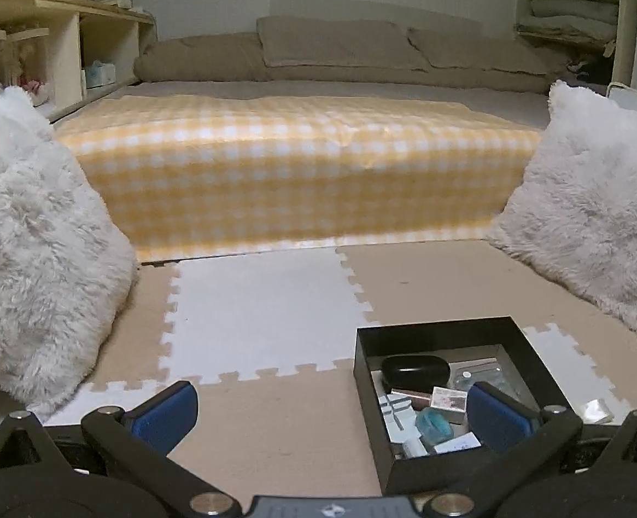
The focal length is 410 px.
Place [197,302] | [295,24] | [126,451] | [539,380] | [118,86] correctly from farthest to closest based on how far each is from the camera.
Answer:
1. [295,24]
2. [118,86]
3. [197,302]
4. [539,380]
5. [126,451]

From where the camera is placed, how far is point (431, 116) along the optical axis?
789 millimetres

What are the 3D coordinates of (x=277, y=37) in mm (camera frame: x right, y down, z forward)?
(-189, -998, 1635)

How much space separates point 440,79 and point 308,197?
139.0 cm

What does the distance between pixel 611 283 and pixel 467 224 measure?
32.0cm

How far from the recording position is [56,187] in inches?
17.75

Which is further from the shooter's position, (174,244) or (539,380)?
(174,244)

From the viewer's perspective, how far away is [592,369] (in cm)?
47.0

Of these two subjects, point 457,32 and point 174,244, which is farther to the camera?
point 457,32

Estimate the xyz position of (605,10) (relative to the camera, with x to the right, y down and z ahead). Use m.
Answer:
(1.313, -1.206, 1.282)

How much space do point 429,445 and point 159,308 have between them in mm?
431

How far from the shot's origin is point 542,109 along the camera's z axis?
5.503 feet

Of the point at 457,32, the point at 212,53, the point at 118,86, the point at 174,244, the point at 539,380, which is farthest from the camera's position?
the point at 457,32

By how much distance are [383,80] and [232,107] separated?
1.10 m

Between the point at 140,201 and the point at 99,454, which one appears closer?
the point at 99,454

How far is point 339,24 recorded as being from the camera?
177.1 cm

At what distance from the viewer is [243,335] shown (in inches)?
21.22

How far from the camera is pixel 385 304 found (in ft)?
1.99

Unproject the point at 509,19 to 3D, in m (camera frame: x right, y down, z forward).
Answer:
(1.119, -1.457, 1.938)

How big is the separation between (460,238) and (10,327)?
30.68 inches

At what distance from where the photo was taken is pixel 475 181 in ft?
2.38

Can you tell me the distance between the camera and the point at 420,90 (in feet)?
5.37

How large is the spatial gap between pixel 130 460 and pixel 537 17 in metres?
2.54
